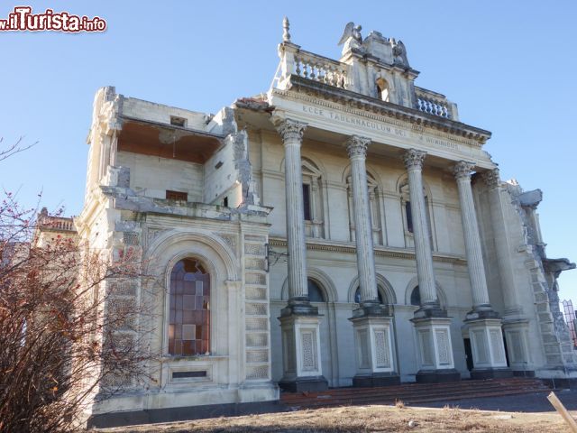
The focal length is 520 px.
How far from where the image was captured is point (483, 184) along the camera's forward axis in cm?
3047

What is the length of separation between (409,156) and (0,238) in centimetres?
2173

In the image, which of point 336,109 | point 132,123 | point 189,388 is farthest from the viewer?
point 336,109

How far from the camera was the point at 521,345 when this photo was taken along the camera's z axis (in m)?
26.6

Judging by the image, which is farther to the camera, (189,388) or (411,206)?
(411,206)

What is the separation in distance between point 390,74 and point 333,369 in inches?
604

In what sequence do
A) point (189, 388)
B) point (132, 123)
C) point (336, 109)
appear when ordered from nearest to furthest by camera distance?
point (189, 388)
point (132, 123)
point (336, 109)

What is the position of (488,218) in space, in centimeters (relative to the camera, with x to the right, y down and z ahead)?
(1151, 13, 3006)

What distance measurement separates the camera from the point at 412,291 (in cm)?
2774

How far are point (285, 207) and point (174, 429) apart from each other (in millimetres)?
14235

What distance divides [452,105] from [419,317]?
12706 mm

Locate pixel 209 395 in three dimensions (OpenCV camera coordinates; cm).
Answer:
(-242, 549, 1613)

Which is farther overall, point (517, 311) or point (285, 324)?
point (517, 311)

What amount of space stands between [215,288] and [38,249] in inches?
398

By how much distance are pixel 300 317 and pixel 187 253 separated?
17.2 feet

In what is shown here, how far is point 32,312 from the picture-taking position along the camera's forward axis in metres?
7.34

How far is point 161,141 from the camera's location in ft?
70.9

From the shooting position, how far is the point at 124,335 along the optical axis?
1381cm

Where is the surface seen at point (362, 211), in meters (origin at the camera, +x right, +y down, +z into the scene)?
(3.34, -0.22, 23.52)

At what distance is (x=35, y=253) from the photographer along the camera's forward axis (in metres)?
7.36

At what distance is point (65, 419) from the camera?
7.91m

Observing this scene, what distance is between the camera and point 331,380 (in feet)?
77.5

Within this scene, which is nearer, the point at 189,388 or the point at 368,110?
the point at 189,388
